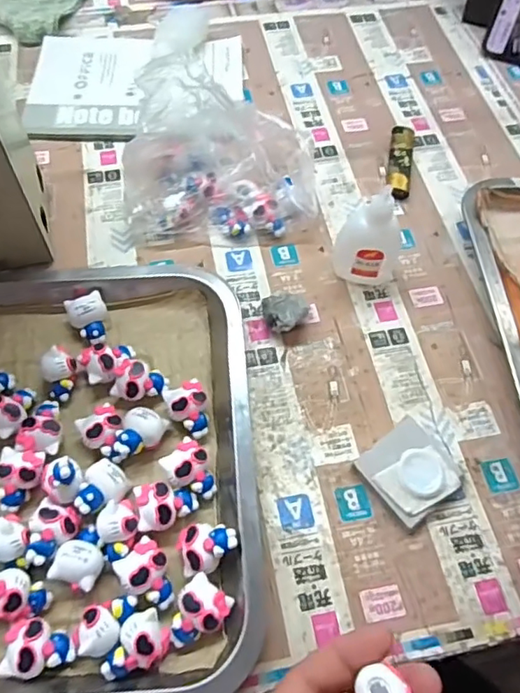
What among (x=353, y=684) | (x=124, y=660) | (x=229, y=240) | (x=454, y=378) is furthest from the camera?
(x=229, y=240)

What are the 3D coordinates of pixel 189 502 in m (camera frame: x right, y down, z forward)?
(-0.041, 0.090, 0.324)

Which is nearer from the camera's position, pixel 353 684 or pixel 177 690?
pixel 353 684

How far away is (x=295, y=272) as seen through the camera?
420 mm

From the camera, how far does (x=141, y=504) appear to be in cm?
31.5

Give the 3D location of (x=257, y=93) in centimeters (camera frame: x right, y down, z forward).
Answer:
(-0.3, -24.3, 51.4)

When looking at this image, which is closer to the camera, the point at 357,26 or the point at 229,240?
the point at 229,240

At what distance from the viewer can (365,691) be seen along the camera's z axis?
0.790ft

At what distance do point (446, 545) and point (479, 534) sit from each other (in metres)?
0.02

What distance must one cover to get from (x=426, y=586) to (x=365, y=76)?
449 millimetres

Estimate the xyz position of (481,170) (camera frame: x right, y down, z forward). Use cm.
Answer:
(19.3, -15.4, 48.0)

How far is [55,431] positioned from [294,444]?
0.484 ft

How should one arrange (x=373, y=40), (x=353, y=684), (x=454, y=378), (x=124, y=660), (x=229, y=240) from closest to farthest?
1. (x=353, y=684)
2. (x=124, y=660)
3. (x=454, y=378)
4. (x=229, y=240)
5. (x=373, y=40)

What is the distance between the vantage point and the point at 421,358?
1.295ft

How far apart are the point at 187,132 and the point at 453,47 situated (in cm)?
33.1

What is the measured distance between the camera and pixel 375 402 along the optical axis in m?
0.38

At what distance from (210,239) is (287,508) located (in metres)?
0.21

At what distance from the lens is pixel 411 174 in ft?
1.55

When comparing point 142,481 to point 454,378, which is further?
point 454,378

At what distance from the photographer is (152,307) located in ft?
1.29

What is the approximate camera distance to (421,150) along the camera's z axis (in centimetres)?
48.9

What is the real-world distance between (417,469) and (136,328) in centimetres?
20.7

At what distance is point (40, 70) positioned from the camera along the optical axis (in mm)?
505
